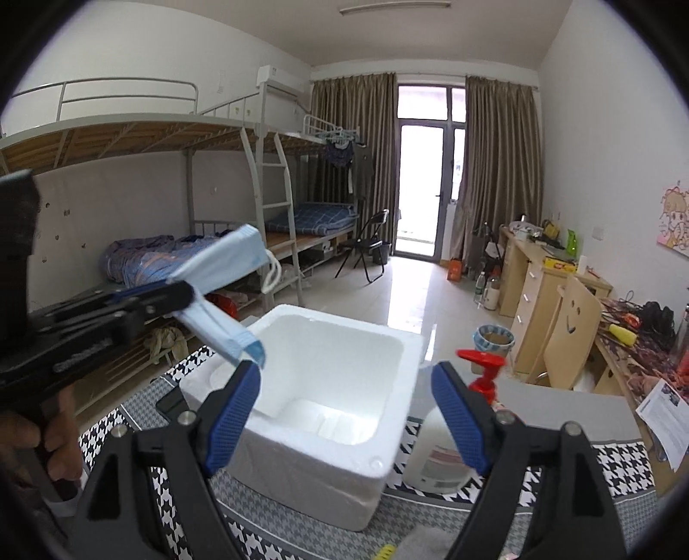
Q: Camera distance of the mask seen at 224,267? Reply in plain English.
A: Approximately 0.18 m.
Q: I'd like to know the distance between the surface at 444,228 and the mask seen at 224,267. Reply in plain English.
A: My estimate is 3.68 m.
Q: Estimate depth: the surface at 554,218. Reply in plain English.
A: Roughly 2.13 m.
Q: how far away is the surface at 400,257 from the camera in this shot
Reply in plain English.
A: The depth is 3.76 m.
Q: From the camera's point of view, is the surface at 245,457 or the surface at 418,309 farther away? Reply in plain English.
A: Farther: the surface at 418,309
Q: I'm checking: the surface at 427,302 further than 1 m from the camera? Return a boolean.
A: True
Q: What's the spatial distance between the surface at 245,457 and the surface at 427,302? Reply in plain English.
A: Best guess: 2.44 m.
